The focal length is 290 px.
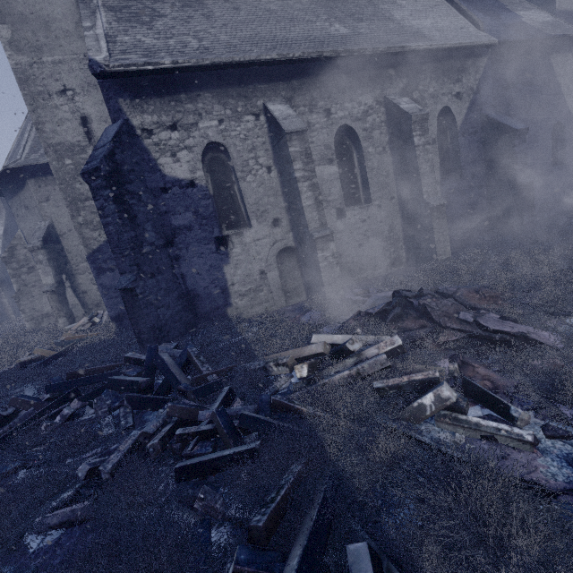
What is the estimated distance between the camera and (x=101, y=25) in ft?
25.0

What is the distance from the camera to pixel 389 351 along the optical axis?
4590mm

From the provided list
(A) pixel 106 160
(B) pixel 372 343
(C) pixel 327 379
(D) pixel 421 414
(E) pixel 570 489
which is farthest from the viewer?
(A) pixel 106 160

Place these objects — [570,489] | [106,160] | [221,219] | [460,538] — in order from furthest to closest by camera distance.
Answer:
[221,219], [106,160], [570,489], [460,538]

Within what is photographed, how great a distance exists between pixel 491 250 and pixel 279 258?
7.06 meters

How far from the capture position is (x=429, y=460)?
3020 millimetres

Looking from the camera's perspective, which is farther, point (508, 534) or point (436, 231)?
point (436, 231)

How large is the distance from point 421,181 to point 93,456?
10745mm

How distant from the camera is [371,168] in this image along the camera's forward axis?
998 centimetres

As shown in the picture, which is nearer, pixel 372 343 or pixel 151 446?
pixel 151 446

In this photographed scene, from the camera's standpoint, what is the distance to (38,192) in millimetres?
12375

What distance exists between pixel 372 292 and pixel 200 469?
674 centimetres

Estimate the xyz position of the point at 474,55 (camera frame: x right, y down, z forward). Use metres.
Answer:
(6.99, -8.55, 10.62)

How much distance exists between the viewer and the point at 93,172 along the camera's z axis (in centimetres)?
666

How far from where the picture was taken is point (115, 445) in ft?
14.7

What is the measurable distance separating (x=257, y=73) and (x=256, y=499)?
9.98 m

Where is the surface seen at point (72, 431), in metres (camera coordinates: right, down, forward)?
(-3.42, 2.31, 4.57)

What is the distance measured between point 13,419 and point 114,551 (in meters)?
4.56

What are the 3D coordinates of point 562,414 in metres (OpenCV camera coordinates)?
(3.06, 1.43, 3.18)

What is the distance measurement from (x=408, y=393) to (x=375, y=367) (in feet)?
1.86

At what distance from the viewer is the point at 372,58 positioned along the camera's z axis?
9383 mm

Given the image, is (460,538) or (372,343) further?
(372,343)

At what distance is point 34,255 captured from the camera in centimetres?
1212
